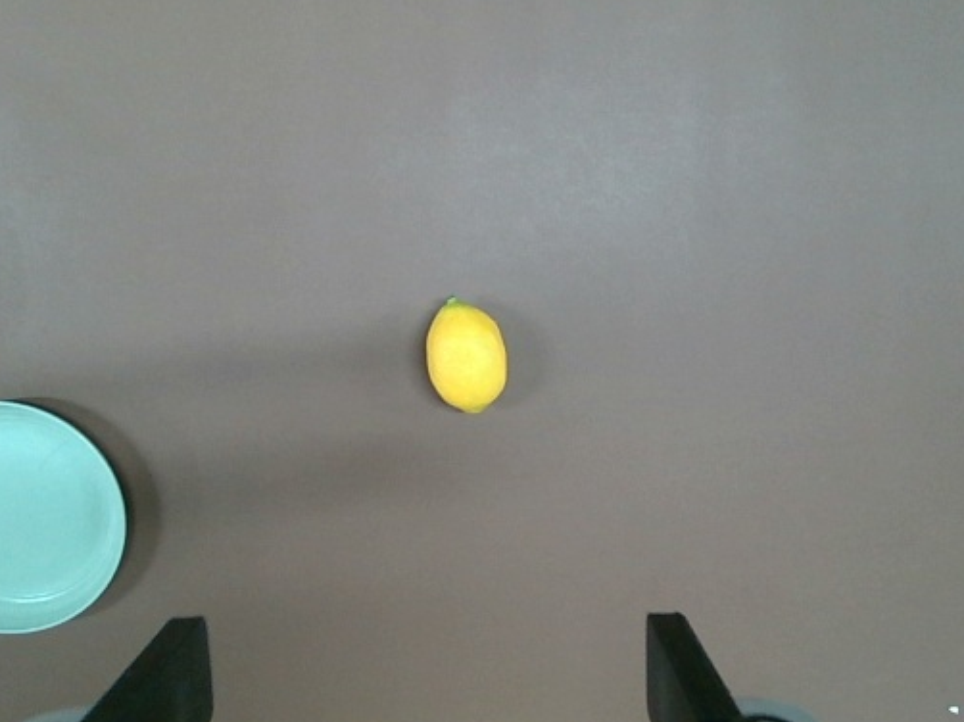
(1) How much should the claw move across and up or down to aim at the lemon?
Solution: right 0.6 cm and up 1.3 cm
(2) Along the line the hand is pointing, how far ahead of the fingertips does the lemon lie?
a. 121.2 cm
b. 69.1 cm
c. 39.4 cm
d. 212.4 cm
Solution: c. 39.4 cm
